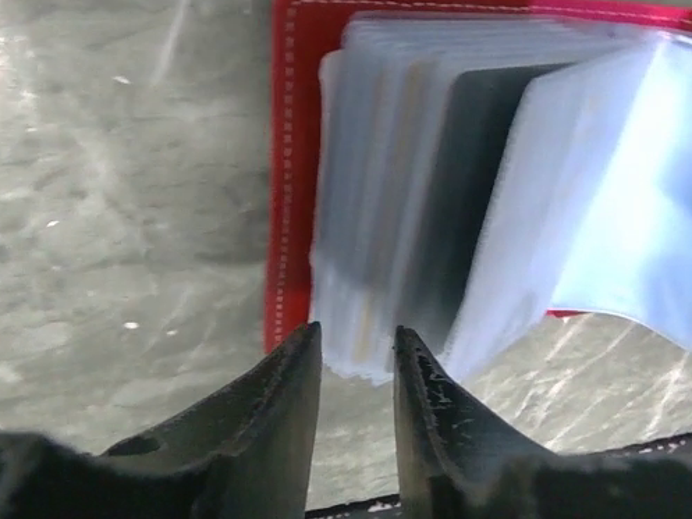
(1) How far is the fingertip position from the red cover at pixel [315, 6]?
Solution: My estimate: 0.076 meters.
